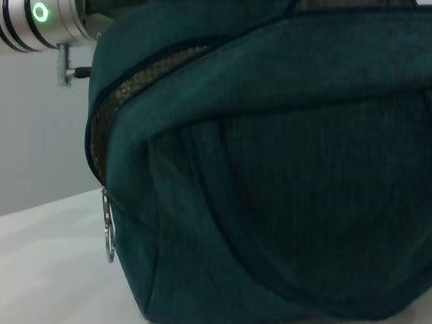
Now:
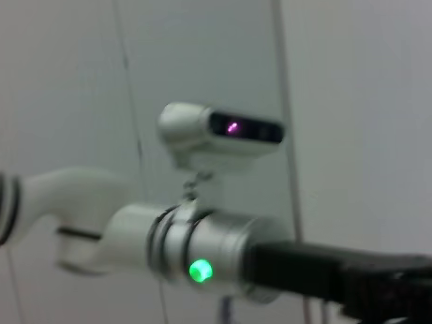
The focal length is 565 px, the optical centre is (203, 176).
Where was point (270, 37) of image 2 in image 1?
out of view
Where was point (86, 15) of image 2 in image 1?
out of view
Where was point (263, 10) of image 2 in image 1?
out of view
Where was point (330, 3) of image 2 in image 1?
out of view
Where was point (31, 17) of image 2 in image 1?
out of view
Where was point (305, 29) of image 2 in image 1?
out of view
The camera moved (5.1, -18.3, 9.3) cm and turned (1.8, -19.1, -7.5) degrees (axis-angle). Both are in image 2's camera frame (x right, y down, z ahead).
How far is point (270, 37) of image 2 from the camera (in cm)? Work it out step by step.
Match in image 1: out of view, so can't triangulate
Depth by eye ≈ 113.9 cm
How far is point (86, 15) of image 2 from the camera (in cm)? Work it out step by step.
Match in image 1: out of view, so can't triangulate
Depth by eye ≈ 114.3 cm
